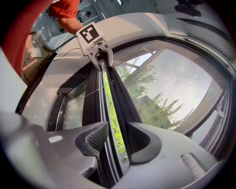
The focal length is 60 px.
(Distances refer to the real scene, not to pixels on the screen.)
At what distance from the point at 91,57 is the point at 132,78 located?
1.634ft

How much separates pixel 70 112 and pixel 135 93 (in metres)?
0.781

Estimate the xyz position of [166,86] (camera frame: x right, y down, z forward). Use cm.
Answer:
(36.0, -6.4, 33.3)

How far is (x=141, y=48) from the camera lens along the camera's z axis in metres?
0.387

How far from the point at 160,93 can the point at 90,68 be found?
624mm

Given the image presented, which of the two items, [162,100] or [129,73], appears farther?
[129,73]

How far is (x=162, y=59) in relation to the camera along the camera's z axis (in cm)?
39.3

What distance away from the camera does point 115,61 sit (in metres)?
0.446

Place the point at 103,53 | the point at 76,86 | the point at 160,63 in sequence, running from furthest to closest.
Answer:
the point at 76,86 > the point at 160,63 > the point at 103,53

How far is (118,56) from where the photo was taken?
1.356 ft

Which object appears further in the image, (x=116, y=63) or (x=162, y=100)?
(x=116, y=63)

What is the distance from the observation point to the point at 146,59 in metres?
0.500

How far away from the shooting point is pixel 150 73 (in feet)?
1.500

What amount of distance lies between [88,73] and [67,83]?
0.872 feet

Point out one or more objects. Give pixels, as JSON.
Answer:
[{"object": "bar", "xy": [119, 99]}]

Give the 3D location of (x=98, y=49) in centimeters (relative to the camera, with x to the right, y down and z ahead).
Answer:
(-8.2, -19.0, 18.8)

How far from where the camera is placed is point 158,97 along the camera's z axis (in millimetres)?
356

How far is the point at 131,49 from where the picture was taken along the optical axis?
1.239ft
